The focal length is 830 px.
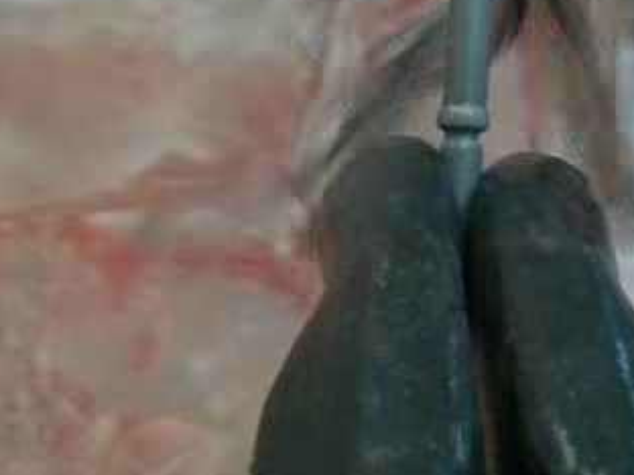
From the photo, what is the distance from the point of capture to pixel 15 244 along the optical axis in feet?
1.288

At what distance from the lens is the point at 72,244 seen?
413 millimetres

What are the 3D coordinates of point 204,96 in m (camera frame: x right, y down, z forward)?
(-0.058, -0.074, 0.432)

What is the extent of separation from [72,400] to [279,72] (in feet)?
0.678

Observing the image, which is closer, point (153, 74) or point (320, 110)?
point (153, 74)

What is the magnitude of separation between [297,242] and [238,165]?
0.082 metres

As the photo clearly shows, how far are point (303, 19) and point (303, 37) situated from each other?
0.42 inches

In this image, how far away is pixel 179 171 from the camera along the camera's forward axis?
441 millimetres

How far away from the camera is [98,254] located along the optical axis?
1.405ft

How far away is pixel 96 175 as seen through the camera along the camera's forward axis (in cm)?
40.7

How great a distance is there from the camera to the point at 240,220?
1.602 ft

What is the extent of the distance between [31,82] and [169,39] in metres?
0.071

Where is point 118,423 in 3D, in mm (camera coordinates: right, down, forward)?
(-110, 103, 488)

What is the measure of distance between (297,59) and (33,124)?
0.511ft

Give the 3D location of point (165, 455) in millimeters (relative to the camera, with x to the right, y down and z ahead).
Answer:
(-91, 131, 527)

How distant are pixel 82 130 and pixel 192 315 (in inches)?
5.64

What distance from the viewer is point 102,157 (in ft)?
1.325

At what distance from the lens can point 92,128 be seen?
0.394 meters

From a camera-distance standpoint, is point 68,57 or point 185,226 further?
point 185,226

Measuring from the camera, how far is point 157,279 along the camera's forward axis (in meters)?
0.463
